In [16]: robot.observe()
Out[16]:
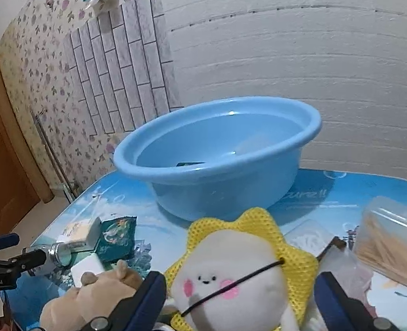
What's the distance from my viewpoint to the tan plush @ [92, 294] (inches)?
~5.8 inches
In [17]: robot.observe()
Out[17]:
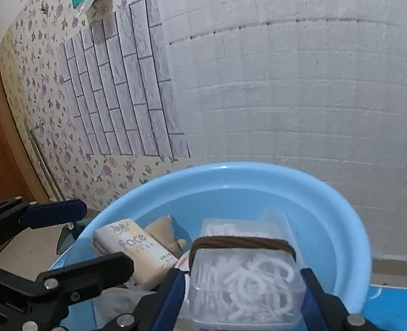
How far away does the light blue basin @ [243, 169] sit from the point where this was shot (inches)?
~10.7 inches
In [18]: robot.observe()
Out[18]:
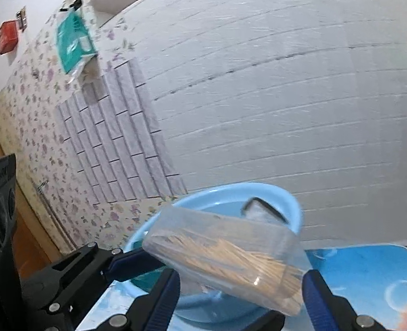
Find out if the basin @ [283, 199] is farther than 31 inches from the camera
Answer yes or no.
no
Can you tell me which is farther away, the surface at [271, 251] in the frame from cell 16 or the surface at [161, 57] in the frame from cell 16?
the surface at [161, 57] in the frame from cell 16
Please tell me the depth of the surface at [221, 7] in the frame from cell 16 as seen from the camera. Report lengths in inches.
~26.9 inches
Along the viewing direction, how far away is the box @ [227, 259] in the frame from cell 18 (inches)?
~4.1 inches
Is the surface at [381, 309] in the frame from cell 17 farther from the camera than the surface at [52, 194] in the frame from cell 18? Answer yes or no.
no
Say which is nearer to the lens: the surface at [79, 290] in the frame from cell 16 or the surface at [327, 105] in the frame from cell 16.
the surface at [79, 290] in the frame from cell 16
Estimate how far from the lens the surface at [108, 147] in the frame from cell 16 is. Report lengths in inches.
~49.7 inches
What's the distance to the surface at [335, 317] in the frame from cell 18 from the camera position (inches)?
~2.5 inches
